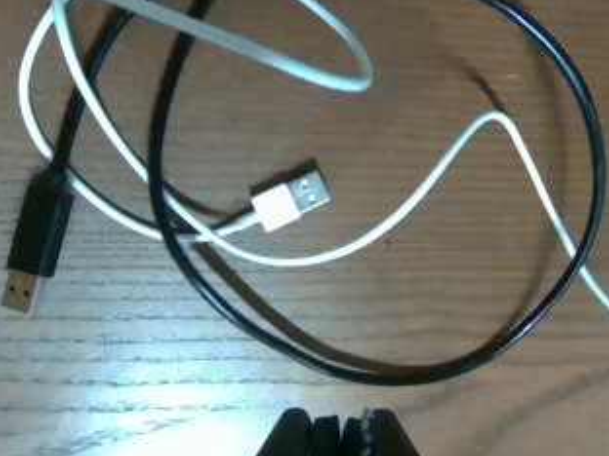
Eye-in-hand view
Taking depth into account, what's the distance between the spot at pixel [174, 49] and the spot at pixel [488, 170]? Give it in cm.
It's about 12.7 cm.
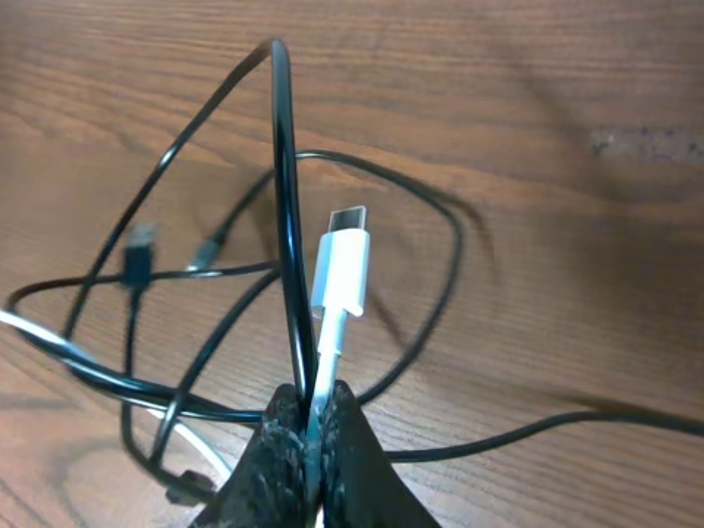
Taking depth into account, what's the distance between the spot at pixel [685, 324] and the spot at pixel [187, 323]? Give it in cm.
It's about 26.1 cm.
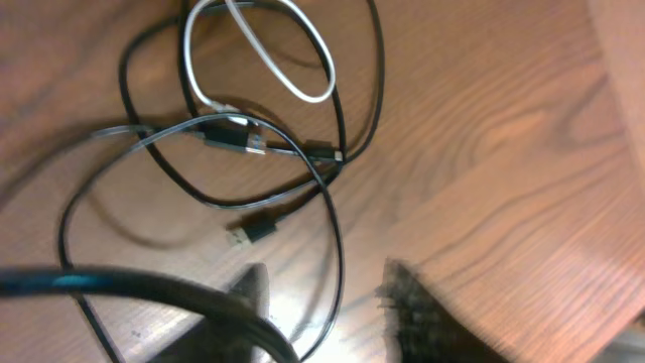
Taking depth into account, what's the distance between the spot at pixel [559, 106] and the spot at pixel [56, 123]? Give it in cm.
It's about 40.7 cm.
